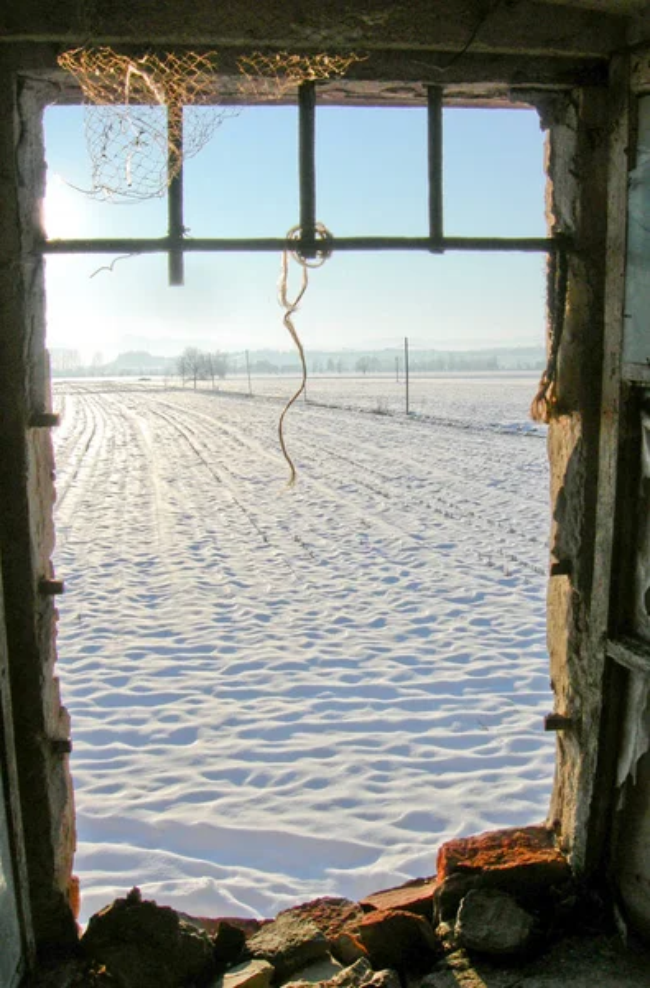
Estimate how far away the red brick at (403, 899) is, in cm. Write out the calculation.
Endpoints: (360, 901), (432, 909)
Physical size: about 24.3 cm
Size in the image = sqrt((432 - 360)^2 + (909 - 901)^2) = 72 px
Focal length: about 880 px
Depth = focal length * physical size / size in the image = 880 * 24.3 / 72 = 297.0 cm
